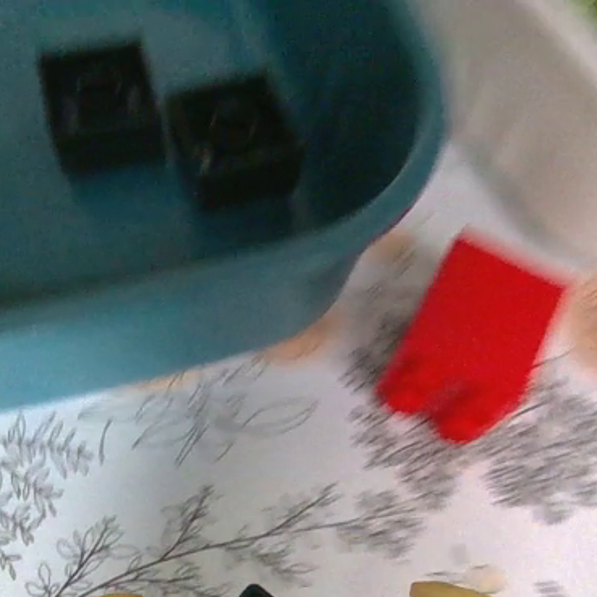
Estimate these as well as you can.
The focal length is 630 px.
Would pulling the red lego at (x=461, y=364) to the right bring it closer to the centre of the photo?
no
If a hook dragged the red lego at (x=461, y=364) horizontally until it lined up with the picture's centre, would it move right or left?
left
